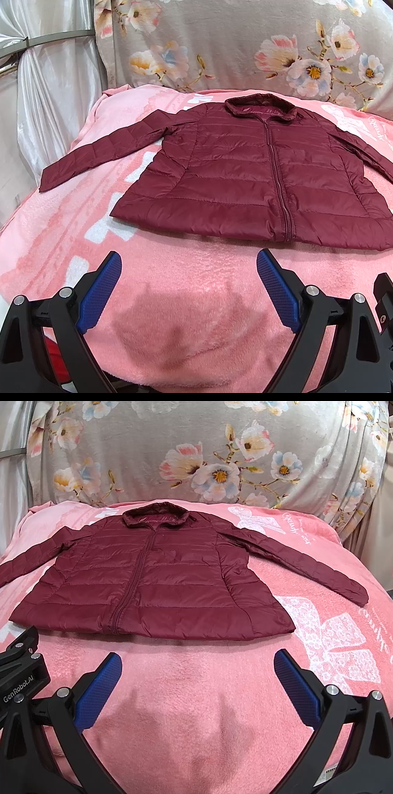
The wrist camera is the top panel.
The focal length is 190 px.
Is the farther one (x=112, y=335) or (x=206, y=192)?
(x=206, y=192)

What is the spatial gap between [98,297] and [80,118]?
2.472ft

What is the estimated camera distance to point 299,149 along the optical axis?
0.375 m

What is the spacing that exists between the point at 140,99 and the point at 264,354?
775mm

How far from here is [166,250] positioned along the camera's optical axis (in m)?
0.249

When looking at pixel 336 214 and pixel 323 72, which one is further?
pixel 323 72

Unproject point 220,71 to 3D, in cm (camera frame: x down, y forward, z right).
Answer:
(-51.9, 64.7, 10.5)

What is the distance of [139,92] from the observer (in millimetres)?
663

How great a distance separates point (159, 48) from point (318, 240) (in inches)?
33.06

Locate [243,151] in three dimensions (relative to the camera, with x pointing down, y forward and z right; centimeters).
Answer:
(-9.4, 37.5, 9.7)

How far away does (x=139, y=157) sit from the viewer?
0.428 metres

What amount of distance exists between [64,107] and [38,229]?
0.459 metres

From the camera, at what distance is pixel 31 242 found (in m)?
0.270

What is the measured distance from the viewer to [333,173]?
0.304 m

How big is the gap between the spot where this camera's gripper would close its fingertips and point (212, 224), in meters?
0.106

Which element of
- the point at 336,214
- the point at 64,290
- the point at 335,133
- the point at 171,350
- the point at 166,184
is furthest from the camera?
the point at 335,133

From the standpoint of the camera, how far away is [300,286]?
7.3cm

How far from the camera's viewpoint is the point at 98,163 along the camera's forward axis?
0.428m

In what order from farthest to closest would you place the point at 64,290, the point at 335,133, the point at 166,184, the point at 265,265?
the point at 335,133 → the point at 166,184 → the point at 265,265 → the point at 64,290

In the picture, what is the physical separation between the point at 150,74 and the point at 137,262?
805mm

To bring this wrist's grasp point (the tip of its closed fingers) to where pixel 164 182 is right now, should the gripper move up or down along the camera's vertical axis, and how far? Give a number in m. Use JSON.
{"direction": "up", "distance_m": 0.064}

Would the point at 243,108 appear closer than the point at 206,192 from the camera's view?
No

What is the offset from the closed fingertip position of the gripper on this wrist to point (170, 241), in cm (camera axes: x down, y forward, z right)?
(2.4, 13.0, -3.2)

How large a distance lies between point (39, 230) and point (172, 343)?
0.351m

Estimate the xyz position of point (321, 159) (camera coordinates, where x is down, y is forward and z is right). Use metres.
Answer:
(-0.082, 0.337, 0.272)

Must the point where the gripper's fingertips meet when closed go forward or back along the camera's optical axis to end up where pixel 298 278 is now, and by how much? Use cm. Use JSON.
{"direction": "back", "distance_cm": 5.1}

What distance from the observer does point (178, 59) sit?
24.94 inches
